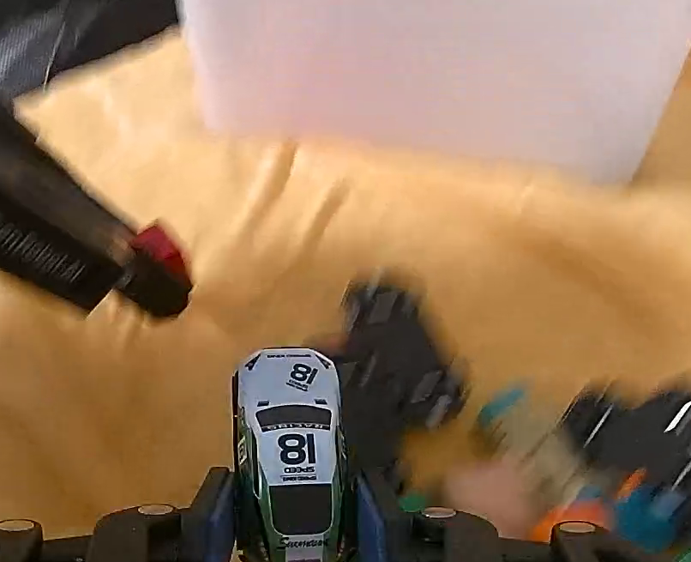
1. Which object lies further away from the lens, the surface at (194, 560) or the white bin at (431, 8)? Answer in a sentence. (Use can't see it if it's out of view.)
From the camera's viewpoint, the farther of the surface at (194, 560) and the white bin at (431, 8) is the white bin at (431, 8).
